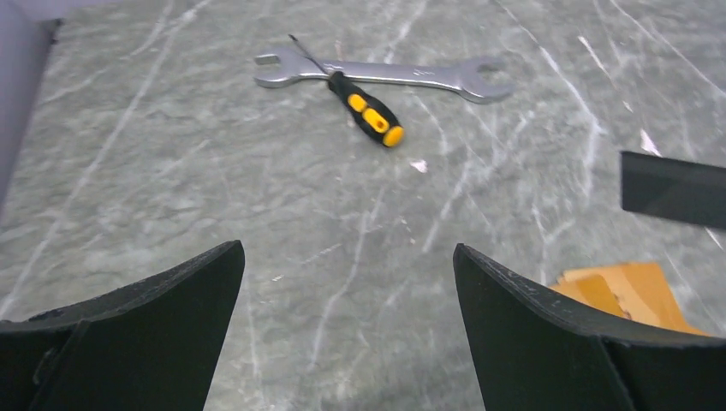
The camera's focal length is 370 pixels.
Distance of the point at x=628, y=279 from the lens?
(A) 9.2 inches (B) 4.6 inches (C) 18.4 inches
(A)
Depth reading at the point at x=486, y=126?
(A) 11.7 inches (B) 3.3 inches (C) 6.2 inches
(A)
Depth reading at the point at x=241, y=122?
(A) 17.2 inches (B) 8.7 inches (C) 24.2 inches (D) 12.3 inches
(D)
